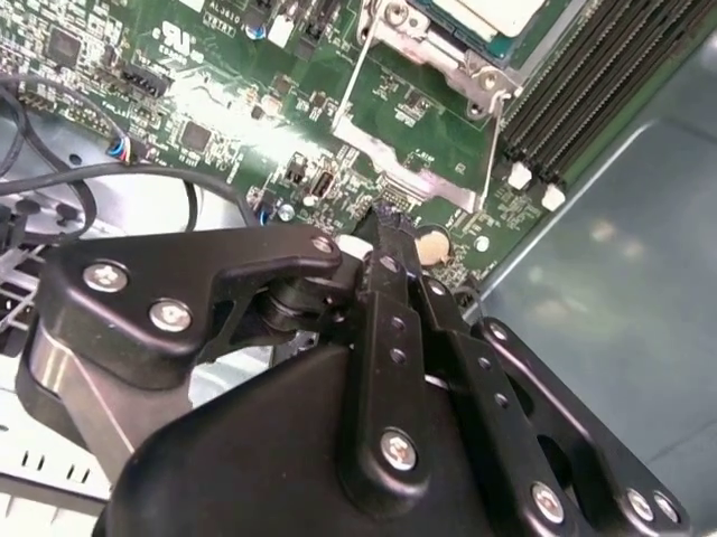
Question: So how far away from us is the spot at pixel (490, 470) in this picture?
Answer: approx. 7.1cm

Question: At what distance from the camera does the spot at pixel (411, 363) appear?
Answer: approx. 8.4cm

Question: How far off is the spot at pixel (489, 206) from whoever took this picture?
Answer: approx. 21.9cm

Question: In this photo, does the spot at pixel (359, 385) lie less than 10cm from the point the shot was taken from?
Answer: yes

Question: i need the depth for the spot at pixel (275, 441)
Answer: approx. 6.3cm

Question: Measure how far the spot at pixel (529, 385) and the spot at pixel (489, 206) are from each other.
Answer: approx. 12.9cm

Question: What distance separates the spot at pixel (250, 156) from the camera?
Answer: approx. 20.3cm

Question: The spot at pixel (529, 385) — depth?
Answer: approx. 10.6cm

